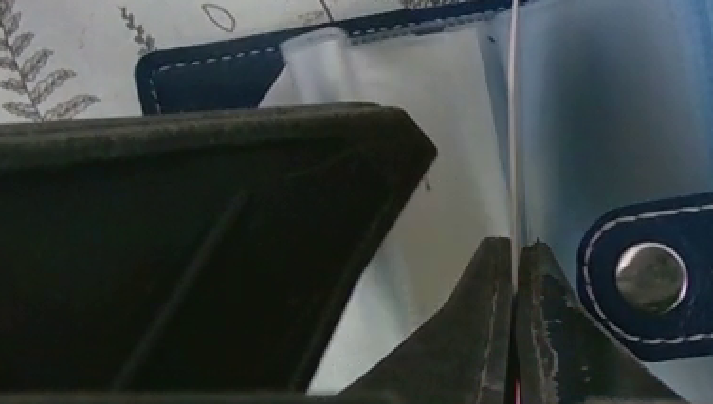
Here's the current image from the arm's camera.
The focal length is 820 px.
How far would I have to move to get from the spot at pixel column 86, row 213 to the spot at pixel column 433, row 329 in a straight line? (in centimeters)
4.5
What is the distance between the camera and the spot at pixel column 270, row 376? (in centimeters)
12.7
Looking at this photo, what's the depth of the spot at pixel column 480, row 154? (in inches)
6.4
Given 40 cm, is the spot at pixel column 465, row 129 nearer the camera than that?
yes
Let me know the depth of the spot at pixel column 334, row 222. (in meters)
0.131
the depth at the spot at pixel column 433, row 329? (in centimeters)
10.2
